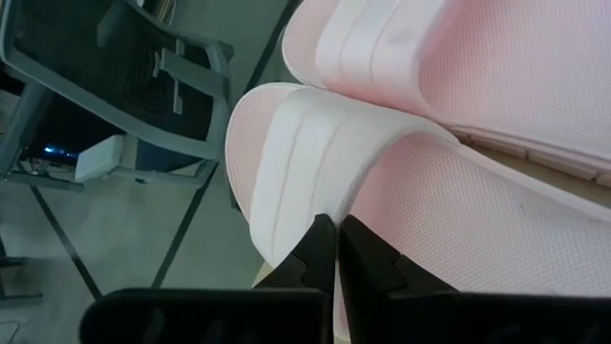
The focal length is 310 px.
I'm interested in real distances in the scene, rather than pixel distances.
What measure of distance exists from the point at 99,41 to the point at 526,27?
103.2 cm

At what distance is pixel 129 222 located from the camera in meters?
2.077

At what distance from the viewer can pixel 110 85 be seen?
2.755ft

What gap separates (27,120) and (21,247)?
1.559 metres

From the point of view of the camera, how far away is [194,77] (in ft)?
3.418

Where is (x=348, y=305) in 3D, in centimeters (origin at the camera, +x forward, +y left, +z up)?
(8.6, -1.1, -3.6)

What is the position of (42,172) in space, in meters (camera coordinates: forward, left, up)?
(2.351, 2.044, 0.022)

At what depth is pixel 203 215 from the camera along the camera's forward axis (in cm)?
171.8

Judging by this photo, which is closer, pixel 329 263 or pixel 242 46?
pixel 329 263

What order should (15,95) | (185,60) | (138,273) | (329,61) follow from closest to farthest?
(329,61) < (185,60) < (138,273) < (15,95)

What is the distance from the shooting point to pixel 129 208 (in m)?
2.115

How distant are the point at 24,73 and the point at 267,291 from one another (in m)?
0.867

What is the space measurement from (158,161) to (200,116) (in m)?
0.220

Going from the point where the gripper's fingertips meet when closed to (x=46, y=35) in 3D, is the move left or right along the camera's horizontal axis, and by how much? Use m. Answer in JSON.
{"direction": "left", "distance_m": 0.607}

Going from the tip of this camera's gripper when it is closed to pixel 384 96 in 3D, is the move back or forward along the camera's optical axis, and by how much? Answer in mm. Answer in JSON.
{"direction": "forward", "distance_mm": 25}

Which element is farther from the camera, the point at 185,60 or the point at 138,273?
the point at 138,273

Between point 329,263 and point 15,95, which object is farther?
point 15,95

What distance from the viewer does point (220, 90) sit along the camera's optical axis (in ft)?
3.658

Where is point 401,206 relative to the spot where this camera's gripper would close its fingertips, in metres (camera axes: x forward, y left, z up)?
(0.032, -0.033, 0.005)

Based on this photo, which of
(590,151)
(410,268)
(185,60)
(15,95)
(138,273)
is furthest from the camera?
(15,95)

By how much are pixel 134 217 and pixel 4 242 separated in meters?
2.207

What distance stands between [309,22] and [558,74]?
0.432 feet

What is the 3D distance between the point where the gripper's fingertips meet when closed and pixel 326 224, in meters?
0.018

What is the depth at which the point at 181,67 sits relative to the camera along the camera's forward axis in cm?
101.6

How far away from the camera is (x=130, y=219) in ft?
6.824

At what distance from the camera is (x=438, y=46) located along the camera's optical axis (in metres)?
0.129

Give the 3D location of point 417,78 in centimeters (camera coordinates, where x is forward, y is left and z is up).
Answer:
(12.1, -4.3, 3.8)
